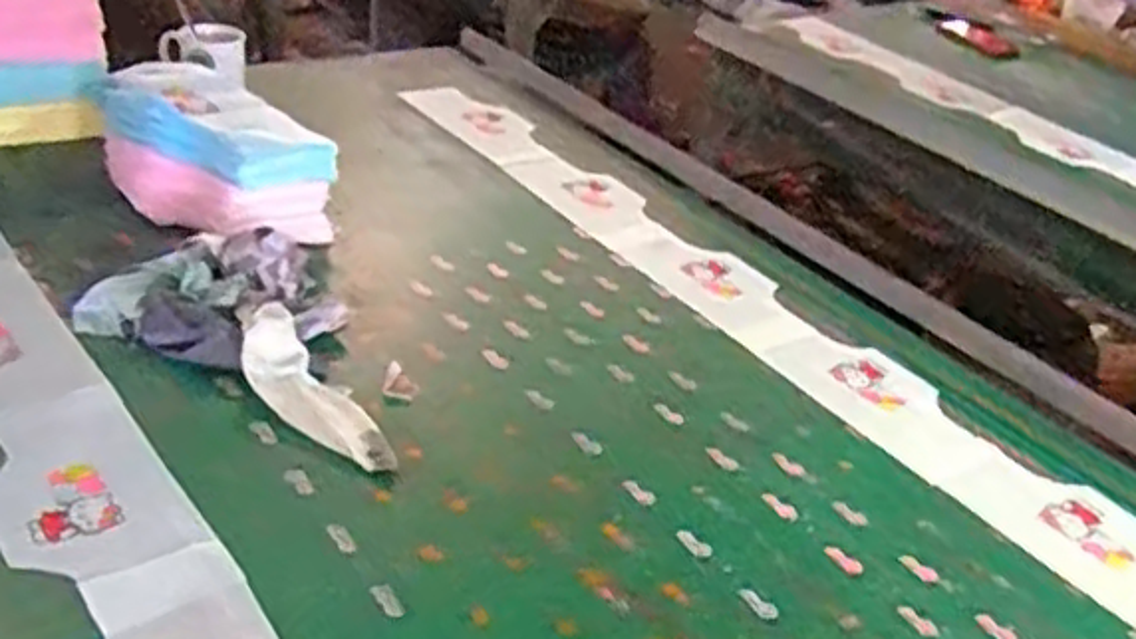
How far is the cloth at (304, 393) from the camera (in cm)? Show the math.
Endpoints: (243, 309), (371, 473)
True size ~ 18.8 cm
Size in the image = sqrt((371 - 243)**2 + (473 - 309)**2) = 208 px
Focal length ~ 1110 px
Distance = focal length * true size / size in the image = 1110 * 18.8 / 208 = 100.3 cm
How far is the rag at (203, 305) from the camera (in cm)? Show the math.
Endpoints: (76, 333), (298, 243)
True size ~ 24.0 cm
Size in the image = sqrt((298 - 76)**2 + (333 - 243)**2) = 240 px
Distance = focal length * true size / size in the image = 1110 * 24.0 / 240 = 111.0 cm
